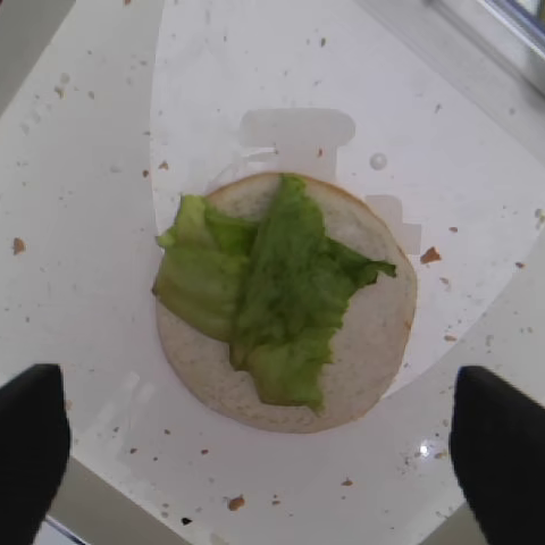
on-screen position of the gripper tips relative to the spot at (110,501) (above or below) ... above
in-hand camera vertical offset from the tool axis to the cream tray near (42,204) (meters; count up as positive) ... 0.015
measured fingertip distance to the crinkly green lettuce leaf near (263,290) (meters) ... 0.069
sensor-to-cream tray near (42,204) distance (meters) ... 0.210
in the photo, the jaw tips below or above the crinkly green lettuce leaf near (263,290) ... below
